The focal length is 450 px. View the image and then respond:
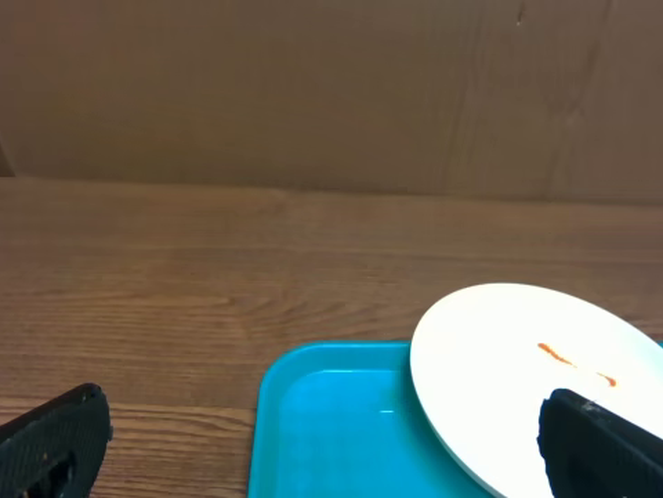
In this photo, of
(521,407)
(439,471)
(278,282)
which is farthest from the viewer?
(278,282)

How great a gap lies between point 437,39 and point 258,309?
36.9 cm

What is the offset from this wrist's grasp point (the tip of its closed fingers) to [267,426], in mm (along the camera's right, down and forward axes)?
(-37, 74, 175)

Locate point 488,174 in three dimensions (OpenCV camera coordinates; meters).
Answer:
(0.211, -0.099, 0.607)

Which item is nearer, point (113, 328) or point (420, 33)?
point (113, 328)

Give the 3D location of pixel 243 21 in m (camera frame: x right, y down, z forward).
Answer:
(-0.101, -0.261, 0.513)

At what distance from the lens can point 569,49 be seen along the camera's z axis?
52.2cm

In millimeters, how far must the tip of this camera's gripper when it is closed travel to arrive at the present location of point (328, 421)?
208

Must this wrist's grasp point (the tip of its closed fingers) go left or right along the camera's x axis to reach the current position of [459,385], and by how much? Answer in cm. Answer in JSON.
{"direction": "right", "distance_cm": 8.9}

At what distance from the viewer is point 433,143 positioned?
1.912 feet

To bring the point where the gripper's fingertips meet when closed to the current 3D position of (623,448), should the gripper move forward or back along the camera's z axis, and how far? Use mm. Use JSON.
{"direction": "back", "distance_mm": 24}

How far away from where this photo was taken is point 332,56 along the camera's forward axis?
53.0 cm

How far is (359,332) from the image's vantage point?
0.368m

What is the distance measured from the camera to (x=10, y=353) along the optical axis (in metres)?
0.327

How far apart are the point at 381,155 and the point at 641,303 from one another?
332mm

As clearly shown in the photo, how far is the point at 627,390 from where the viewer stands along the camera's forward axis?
0.304m

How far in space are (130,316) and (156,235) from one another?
0.454 ft

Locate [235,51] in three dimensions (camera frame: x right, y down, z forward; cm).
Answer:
(-11.4, -23.4, 53.0)

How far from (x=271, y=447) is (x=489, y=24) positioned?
49.3 centimetres

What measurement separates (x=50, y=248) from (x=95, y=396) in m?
0.438

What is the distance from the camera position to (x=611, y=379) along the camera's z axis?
312 millimetres

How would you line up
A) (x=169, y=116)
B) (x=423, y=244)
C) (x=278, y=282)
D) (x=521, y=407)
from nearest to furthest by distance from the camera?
1. (x=521, y=407)
2. (x=278, y=282)
3. (x=423, y=244)
4. (x=169, y=116)

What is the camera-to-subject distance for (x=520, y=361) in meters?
0.326

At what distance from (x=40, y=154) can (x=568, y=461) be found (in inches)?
28.59

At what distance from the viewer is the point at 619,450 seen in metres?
0.071

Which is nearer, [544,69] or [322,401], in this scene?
[322,401]

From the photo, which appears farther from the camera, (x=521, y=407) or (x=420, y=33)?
(x=420, y=33)
